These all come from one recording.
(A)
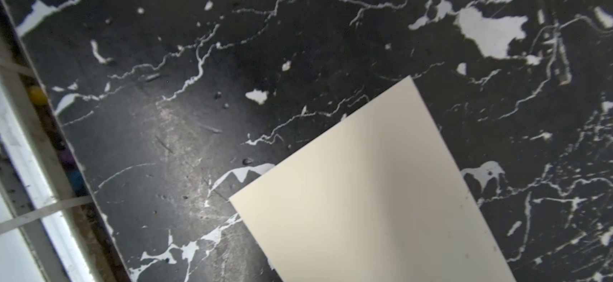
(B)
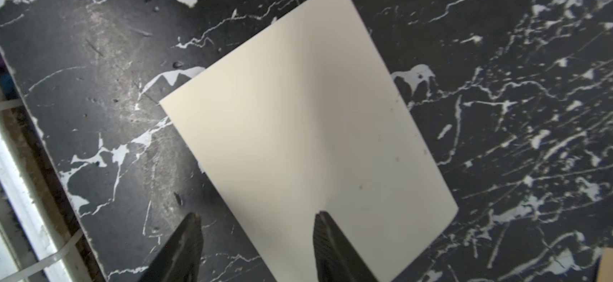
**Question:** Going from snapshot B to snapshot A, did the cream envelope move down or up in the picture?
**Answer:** down

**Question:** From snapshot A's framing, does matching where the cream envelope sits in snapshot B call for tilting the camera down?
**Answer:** yes

